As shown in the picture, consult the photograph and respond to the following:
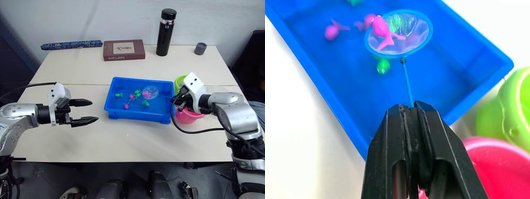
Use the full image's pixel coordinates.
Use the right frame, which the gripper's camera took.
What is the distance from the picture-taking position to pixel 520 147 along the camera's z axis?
15.2 cm

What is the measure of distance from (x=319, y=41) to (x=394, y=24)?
0.137 meters

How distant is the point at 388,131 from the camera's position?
0.214ft

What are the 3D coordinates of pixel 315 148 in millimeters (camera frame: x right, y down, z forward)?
(-106, 65, 208)

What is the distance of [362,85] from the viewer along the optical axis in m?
0.231

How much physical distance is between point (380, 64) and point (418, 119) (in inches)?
6.55

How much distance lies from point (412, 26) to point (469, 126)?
0.146 metres

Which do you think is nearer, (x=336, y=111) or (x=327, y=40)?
(x=336, y=111)

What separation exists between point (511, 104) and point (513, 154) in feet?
0.156

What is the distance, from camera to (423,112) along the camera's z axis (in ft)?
0.238

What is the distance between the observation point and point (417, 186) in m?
0.062

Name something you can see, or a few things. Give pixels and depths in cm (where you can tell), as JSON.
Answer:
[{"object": "green fish", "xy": [384, 65], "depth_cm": 22.6}, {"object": "tub", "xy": [474, 72], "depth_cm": 22.9}, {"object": "pink fish", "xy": [382, 29], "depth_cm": 17.9}, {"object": "net", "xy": [398, 33]}]

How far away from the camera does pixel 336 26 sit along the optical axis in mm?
261

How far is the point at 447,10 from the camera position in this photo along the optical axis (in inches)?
8.66

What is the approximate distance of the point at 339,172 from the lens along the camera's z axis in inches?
7.81

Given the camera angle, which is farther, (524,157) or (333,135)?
(333,135)

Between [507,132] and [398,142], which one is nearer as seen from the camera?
[398,142]

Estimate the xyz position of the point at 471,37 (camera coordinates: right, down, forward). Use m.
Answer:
(0.097, -0.079, 0.209)
